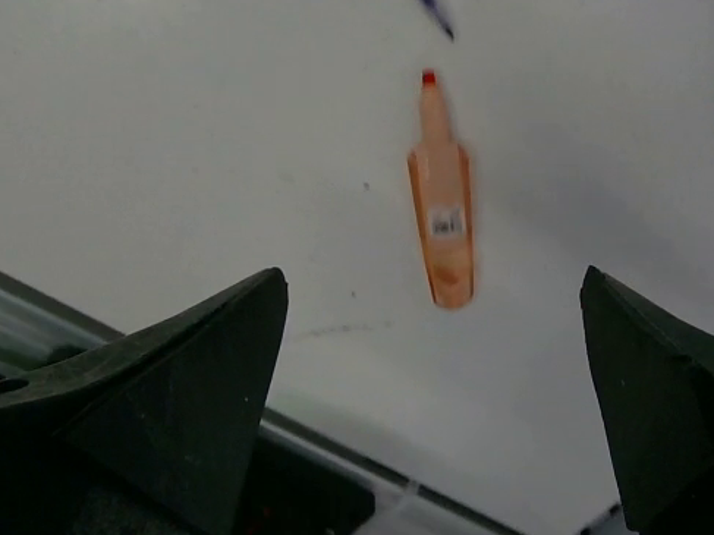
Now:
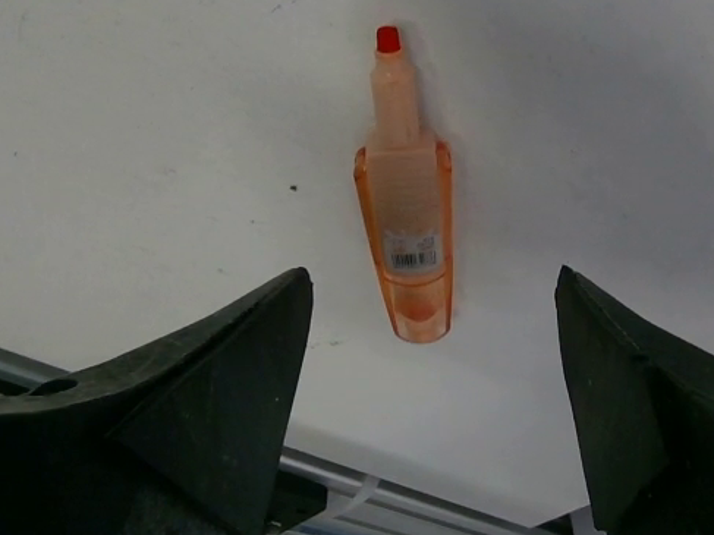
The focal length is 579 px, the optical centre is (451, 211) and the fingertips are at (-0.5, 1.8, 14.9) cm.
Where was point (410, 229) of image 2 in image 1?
[444, 203]
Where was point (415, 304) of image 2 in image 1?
[449, 267]
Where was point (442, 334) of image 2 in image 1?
[468, 299]
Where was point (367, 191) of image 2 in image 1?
[417, 176]
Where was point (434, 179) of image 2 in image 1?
[458, 167]
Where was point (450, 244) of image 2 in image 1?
[470, 222]
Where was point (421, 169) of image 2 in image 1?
[449, 158]
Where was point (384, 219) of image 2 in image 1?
[427, 197]
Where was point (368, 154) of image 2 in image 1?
[417, 152]
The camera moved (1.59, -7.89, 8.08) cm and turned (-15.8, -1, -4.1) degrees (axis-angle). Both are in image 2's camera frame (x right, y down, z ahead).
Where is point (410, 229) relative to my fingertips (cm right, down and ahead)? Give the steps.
Same point in image 1: (444, 203)
Lens distortion: small
Corrected for the turn = (444, 203) rotated by (15.8, 1, 4.1) degrees = (461, 38)
Disparity in y = 38 - 229 = -191 px
Pixels from centre = 38 - 211 = -173 px
Depth = (focal length * move down - pixels from centre * move ahead) / disparity = (579 * (-7.89) - (-173) * 8.08) / (-191) = (-4568.31 - (-1397.84)) / (-191) = -3170.47 / (-191) = 16.6 cm
Right of the camera = (x - centre x) * depth / focal length = (410 - 451) * 16.6 / 579 = -1.2 cm
Down from the camera = (y - centre y) * depth / focal length = (229 - 211) * 16.6 / 579 = 0.5 cm
From the fingertips = (right, down, depth) - fingertips = (-1.2, 0.5, 16.6) - (-0.5, 1.8, 14.9) = (-0.7, -1.3, 1.7) cm
Is that point where the fingertips would close? no
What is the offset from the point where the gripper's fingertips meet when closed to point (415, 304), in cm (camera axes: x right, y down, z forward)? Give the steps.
Same point in image 1: (449, 267)
Lens distortion: small
Corrected for the turn = (449, 267) rotated by (15.8, 1, 4.1) degrees = (461, 106)
Disparity in y = 106 - 304 = -198 px
Pixels from centre = 106 - 211 = -105 px
Depth = (focal length * move down - pixels from centre * move ahead) / disparity = (579 * (-7.89) - (-105) * 8.08) / (-198) = (-4568.31 - (-848.4)) / (-198) = -3719.91 / (-198) = 18.8 cm
Right of the camera = (x - centre x) * depth / focal length = (415 - 451) * 18.8 / 579 = -1.2 cm
Down from the camera = (y - centre y) * depth / focal length = (304 - 211) * 18.8 / 579 = 3.0 cm
From the fingertips = (right, down, depth) - fingertips = (-1.2, 3.0, 18.8) - (-0.5, 1.8, 14.9) = (-0.7, 1.2, 3.9) cm
Is that point where the fingertips would close? no
